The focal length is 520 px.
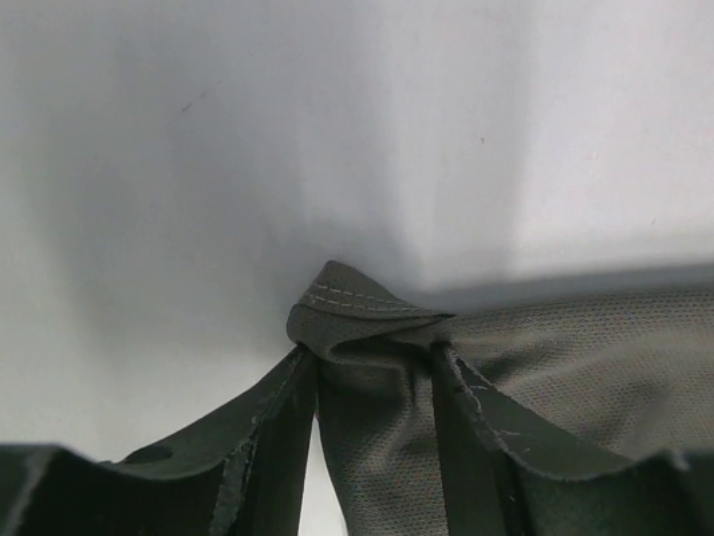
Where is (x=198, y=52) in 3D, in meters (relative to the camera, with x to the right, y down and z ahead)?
(-0.034, -0.046, 0.116)

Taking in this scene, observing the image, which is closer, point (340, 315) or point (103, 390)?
point (340, 315)

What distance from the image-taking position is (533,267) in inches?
5.53

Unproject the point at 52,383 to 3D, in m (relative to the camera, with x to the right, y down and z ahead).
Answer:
(-0.091, 0.035, 0.157)

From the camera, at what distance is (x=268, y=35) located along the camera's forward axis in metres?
0.115

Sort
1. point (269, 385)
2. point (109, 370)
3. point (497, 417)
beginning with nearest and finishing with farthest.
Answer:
1. point (497, 417)
2. point (269, 385)
3. point (109, 370)

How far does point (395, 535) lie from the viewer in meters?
0.160

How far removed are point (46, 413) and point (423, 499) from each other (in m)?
0.120

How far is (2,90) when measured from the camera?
4.70 inches

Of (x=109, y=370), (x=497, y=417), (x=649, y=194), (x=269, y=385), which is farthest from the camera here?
(x=109, y=370)

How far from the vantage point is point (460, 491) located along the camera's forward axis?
98mm

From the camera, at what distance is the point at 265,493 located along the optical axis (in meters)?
0.082

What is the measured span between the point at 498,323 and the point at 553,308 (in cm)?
1.6

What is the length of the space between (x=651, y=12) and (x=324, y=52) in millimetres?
72

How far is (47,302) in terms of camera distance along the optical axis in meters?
0.144

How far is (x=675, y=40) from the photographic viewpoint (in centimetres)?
11.5

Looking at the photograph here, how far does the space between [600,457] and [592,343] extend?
0.078 metres

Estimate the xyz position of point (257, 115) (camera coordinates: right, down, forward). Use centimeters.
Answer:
(-2.3, -3.5, 12.2)

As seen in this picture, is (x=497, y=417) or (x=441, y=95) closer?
(x=497, y=417)

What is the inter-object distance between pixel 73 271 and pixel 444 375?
100 mm

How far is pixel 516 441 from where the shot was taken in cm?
7.9

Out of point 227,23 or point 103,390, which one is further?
point 103,390

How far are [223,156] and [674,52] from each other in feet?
0.348
